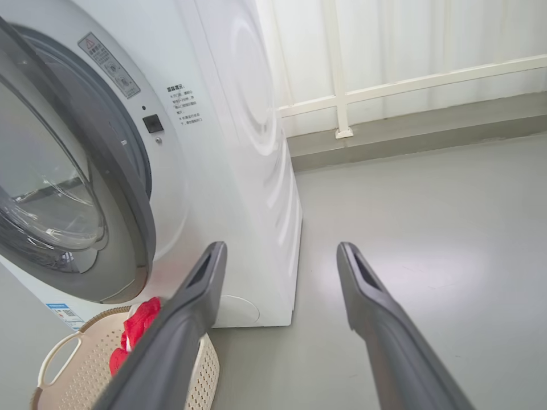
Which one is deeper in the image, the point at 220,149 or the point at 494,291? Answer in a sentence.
For the point at 494,291 versus the point at 220,149, the deeper object is the point at 494,291.
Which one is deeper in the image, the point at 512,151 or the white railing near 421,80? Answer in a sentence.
For the white railing near 421,80 versus the point at 512,151, the deeper object is the white railing near 421,80.
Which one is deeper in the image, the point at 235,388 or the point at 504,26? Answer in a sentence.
For the point at 504,26 versus the point at 235,388, the deeper object is the point at 504,26.
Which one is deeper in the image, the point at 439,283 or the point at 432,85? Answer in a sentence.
For the point at 432,85 versus the point at 439,283, the deeper object is the point at 432,85.
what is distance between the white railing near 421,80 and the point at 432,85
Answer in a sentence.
distance from the white railing near 421,80 to the point at 432,85 is roughly 49 millimeters
